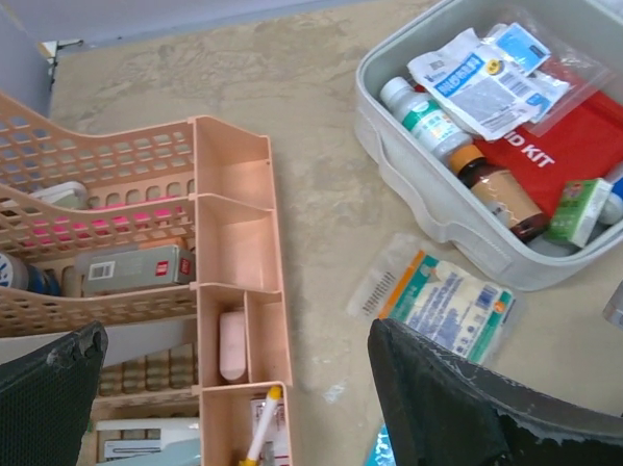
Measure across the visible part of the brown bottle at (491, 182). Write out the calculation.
Physical span ~ 10.2 cm
Edges: (459, 148), (540, 234)
Span in pixels = sqrt((540 - 459)**2 + (234 - 148)**2) = 118 px
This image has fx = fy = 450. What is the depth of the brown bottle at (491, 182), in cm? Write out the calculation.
Depth = focal length * physical span / span in pixels = 450 * 10.2 / 118 = 38.9 cm
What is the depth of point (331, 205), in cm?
45.6
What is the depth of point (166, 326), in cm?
32.3
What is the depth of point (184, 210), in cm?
40.7
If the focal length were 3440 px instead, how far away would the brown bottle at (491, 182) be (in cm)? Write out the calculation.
Depth = focal length * physical span / span in pixels = 3440 * 10.2 / 118 = 297.4 cm
